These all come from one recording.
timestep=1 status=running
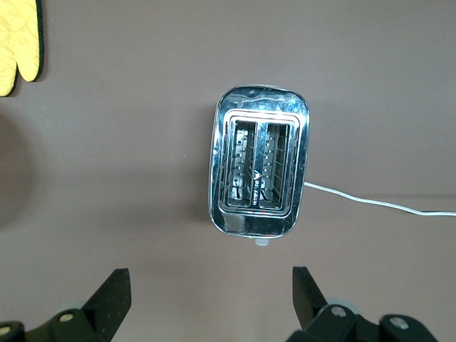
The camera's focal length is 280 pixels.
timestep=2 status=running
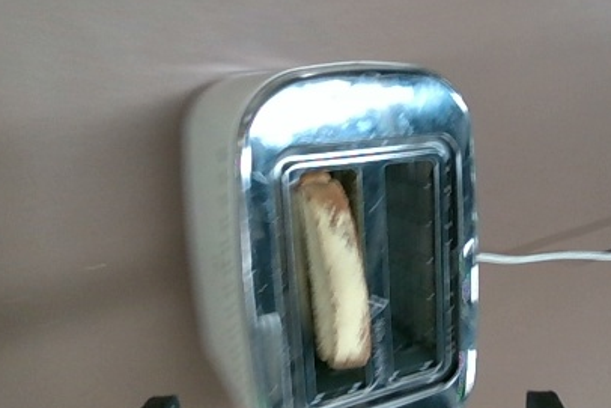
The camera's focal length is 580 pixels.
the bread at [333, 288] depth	31 cm.
